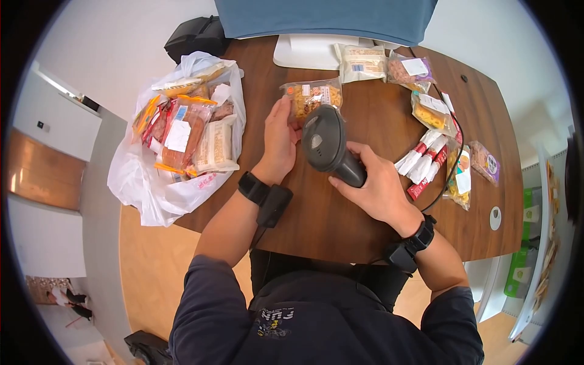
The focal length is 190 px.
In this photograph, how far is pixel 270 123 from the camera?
30.0 centimetres

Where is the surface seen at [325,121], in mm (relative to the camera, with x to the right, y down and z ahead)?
(42, -77, 235)

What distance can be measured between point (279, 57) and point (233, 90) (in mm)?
146

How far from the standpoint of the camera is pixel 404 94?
343 millimetres

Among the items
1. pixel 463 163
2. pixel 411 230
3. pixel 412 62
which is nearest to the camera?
pixel 411 230

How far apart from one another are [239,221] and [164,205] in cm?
15.2

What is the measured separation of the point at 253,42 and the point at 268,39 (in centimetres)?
4.8

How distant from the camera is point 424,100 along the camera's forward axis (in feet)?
0.969

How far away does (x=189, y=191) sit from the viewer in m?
0.317

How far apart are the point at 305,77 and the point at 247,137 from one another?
0.642 ft

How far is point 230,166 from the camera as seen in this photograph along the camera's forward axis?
34.5 centimetres

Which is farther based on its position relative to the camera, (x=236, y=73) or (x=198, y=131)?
(x=236, y=73)

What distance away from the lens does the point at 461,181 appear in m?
0.256

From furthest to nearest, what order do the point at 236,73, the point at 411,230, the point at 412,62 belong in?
the point at 236,73 → the point at 412,62 → the point at 411,230

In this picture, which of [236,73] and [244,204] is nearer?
[244,204]

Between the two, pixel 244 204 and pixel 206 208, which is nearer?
pixel 244 204

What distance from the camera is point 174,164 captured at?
30.4 cm

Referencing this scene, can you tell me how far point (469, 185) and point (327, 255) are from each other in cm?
32.7

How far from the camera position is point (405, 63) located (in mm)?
290

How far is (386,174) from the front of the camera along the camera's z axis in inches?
8.93

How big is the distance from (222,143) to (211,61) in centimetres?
27.2

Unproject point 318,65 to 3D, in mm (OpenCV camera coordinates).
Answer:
(59, -271, 379)

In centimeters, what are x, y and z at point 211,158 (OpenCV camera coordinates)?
(-15.6, -4.1, 32.9)
